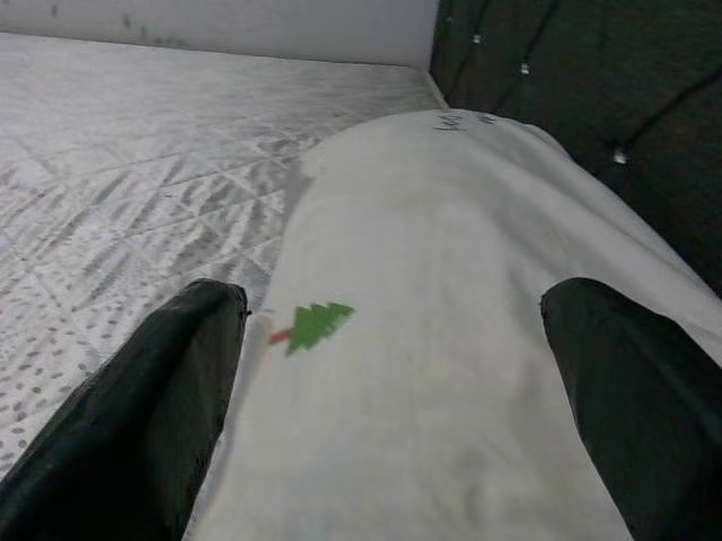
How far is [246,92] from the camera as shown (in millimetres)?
1021

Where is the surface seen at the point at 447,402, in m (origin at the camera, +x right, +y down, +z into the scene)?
(0.041, 0.066, 0.222)

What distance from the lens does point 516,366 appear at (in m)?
0.226

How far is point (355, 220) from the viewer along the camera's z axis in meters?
0.348

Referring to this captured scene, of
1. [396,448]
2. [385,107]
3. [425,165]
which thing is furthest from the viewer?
[385,107]

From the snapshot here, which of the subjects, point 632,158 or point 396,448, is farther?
point 632,158

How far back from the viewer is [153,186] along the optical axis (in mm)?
662

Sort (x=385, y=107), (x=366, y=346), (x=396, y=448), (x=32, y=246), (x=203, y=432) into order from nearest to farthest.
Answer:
(x=203, y=432) → (x=396, y=448) → (x=366, y=346) → (x=32, y=246) → (x=385, y=107)

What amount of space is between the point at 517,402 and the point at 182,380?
18.3cm

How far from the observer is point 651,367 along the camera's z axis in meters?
0.069

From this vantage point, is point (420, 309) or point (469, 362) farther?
point (420, 309)

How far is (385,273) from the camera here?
0.960ft

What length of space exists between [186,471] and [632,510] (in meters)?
0.072

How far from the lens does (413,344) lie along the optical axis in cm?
24.8

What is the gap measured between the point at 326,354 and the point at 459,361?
7.7 cm

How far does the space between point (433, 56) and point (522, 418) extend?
1.199 meters

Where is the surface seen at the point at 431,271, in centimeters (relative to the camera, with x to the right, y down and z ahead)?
(4.2, 0.2, 28.1)

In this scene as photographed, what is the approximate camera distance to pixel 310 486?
0.215 meters

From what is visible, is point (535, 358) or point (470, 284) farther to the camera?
point (470, 284)

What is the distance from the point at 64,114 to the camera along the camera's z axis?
0.845 metres

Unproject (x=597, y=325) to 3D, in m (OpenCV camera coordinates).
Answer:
(0.042, 0.010, 0.083)

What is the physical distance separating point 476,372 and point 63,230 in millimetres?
543

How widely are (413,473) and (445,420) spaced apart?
2.8cm
